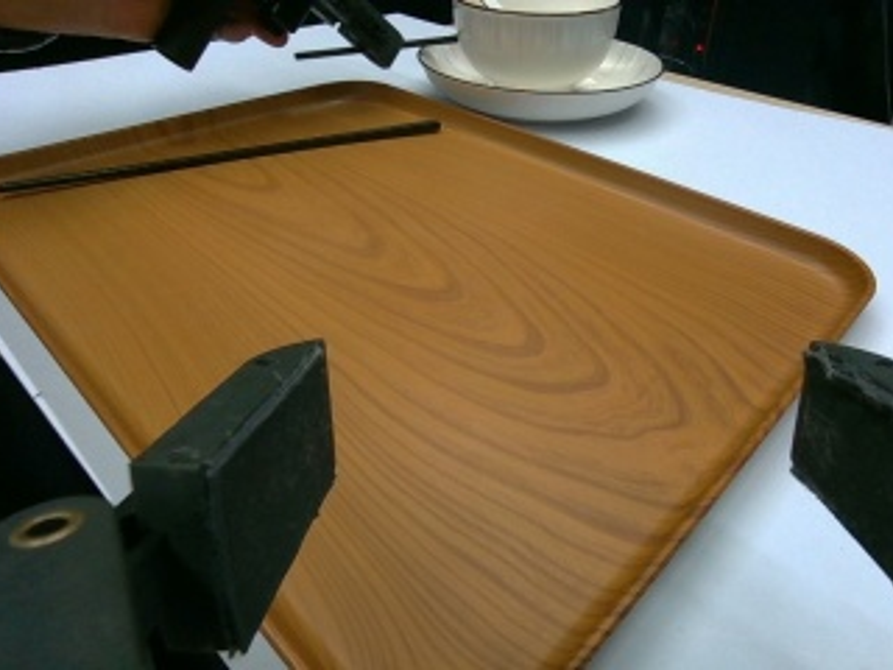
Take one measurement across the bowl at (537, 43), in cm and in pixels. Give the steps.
True size ≈ 9.9 cm
Edges: (461, 44), (609, 44)
Size in the image = 609 - 461 = 148 px
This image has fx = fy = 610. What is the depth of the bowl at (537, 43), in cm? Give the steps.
Depth = focal length × true size / size in the image = 610 × 9.9 / 148 = 40.8 cm
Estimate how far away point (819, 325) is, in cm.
24.3
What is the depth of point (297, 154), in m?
0.358
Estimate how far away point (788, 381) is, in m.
0.214
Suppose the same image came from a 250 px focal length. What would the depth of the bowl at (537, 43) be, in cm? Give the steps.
Depth = focal length × true size / size in the image = 250 × 9.9 / 148 = 16.7 cm
